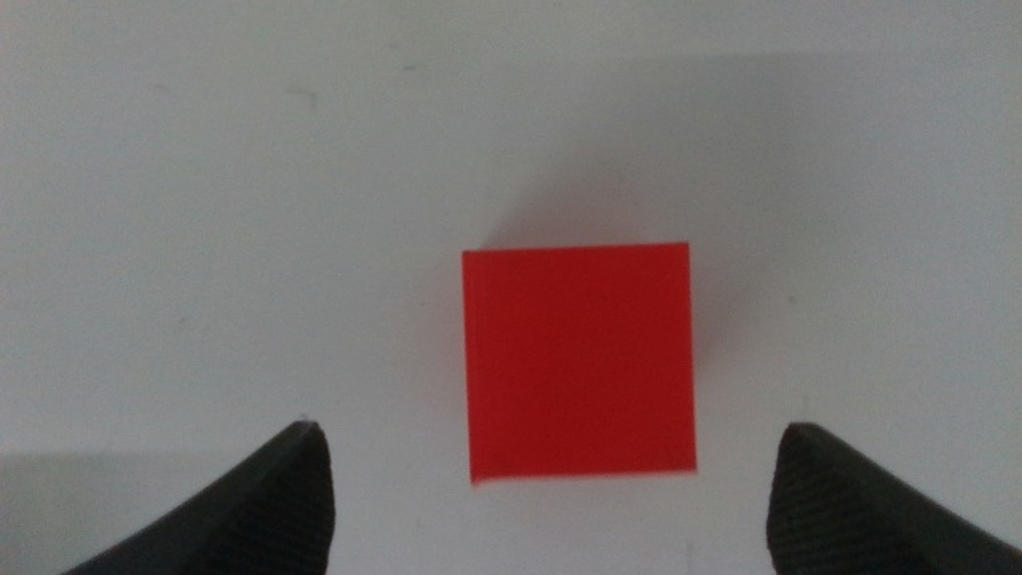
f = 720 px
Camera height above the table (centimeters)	20.6
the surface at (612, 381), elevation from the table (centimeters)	5.3
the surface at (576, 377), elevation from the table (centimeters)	5.4
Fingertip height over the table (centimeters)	8.8
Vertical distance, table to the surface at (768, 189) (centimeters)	0.0
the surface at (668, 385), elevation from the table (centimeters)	5.3
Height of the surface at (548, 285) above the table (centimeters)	5.4
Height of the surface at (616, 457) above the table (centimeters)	5.2
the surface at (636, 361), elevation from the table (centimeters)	5.3
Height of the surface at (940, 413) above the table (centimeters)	0.0
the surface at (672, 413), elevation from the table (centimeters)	5.3
